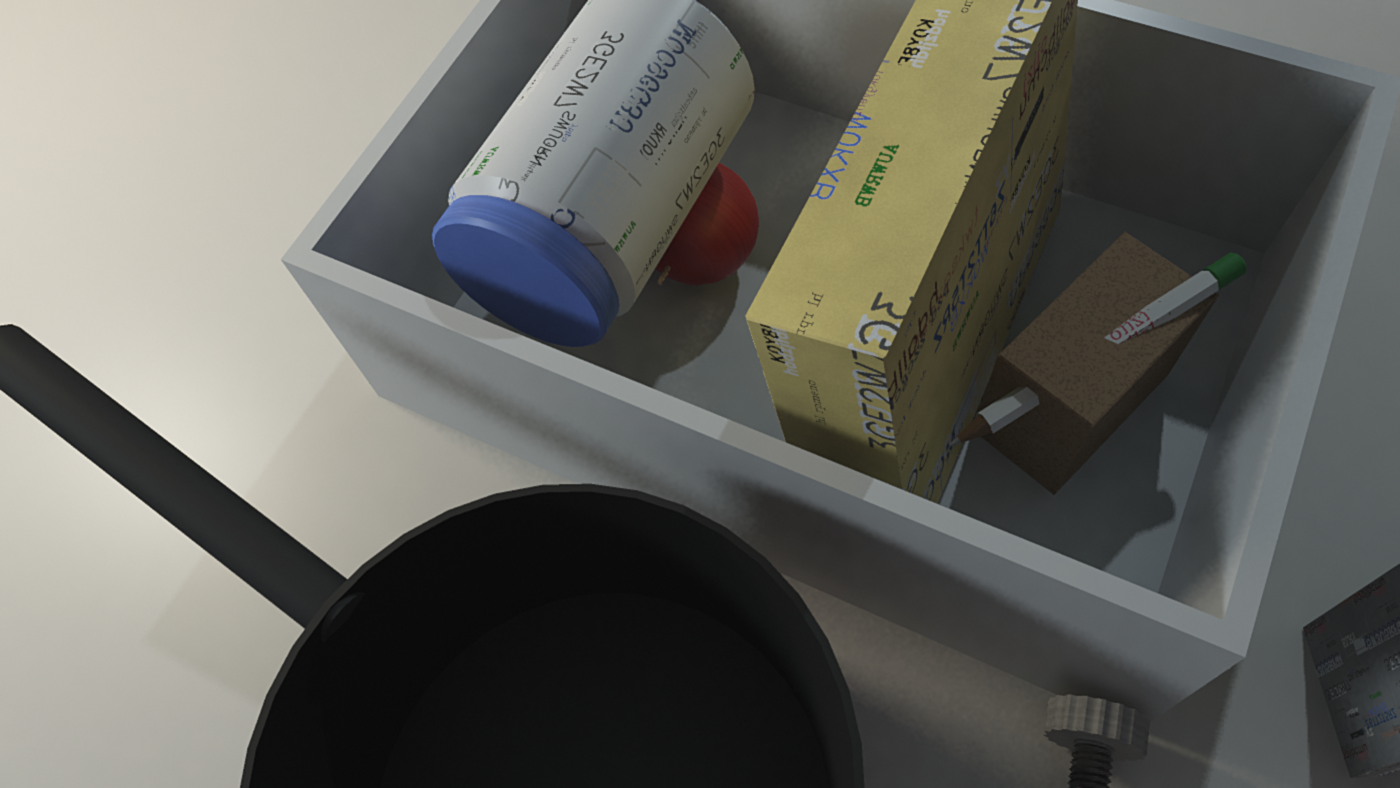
Please determine how far apart the jar at <595, 167> and the pencil at <1120, 334> are. Report lengths in cm. Use a full sentence. Taking depth into account, the jar at <595, 167> and the pencil at <1120, 334> are 22.3 centimeters apart.
which one is more distant the box at <921, 240> or the pencil at <1120, 334>
Use a full sentence. Depth comparison of the box at <921, 240> and the pencil at <1120, 334>: the farther is the pencil.
Identify whichever of the point at <810, 108> and the point at <329, 628> lies farther from the camera. Use a full sentence. Of the point at <810, 108> and the point at <329, 628>, the more distant from the viewpoint is the point at <810, 108>.
At what distance from the camera does the jar at <595, 167> appear, in cm? Use a full sentence. In camera coordinates, the jar at <595, 167> has a depth of 42.1 centimeters.
